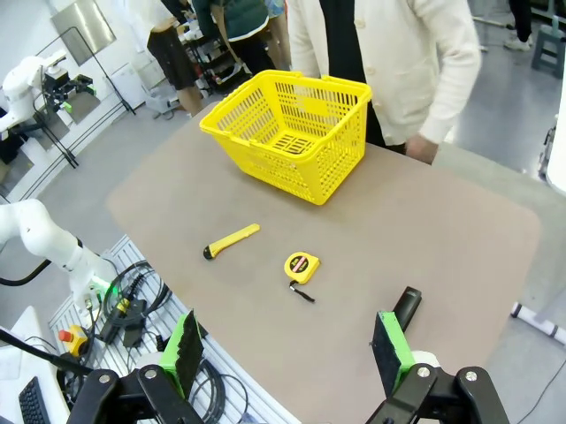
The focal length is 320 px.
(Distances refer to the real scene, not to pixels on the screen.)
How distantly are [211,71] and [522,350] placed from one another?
347.6 centimetres

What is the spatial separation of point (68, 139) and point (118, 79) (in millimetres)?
1073

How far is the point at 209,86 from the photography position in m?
3.265

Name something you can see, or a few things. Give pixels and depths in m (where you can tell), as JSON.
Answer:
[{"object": "tape measure", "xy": [300, 266], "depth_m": 0.623}, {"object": "basket", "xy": [292, 150]}]

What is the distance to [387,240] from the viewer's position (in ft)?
2.023

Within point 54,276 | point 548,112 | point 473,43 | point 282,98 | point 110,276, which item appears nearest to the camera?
point 473,43

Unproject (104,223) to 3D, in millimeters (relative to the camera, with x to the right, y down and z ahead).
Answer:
(-1570, 33, 2531)

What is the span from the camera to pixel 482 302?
1.572 ft

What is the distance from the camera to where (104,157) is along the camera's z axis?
3.348 meters

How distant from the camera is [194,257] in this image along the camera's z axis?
0.750m

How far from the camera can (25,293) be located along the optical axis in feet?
7.922

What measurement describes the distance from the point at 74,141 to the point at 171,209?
3953mm

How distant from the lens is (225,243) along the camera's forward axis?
0.730 meters

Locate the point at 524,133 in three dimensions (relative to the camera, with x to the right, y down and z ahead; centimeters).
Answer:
(169.1, -59.9, 174.5)

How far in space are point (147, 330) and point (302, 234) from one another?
1.769 ft

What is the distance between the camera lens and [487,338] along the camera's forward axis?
17.32 inches

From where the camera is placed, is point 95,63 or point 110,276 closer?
point 110,276

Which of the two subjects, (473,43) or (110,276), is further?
(110,276)
